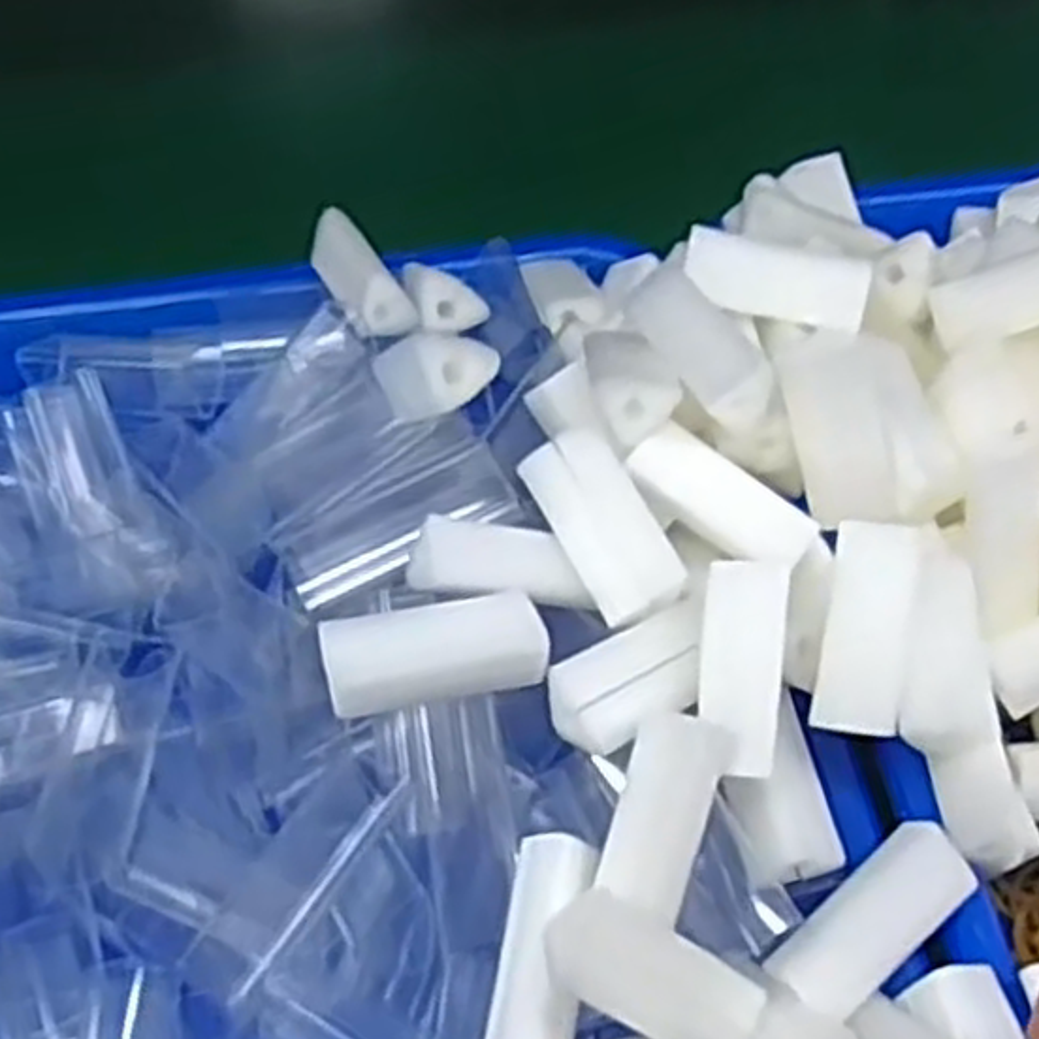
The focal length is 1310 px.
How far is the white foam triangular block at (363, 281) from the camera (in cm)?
35.5
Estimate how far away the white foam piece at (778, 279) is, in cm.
32.3
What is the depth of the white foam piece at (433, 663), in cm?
27.8
